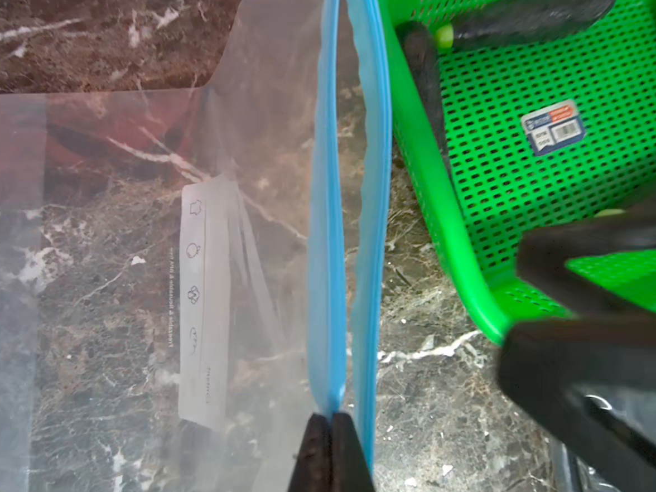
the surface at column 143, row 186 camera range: 27 cm
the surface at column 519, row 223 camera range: 30 cm
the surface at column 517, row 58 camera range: 32 cm
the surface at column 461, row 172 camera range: 30 cm
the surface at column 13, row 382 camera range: 25 cm
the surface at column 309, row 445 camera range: 8 cm
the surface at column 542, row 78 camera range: 32 cm
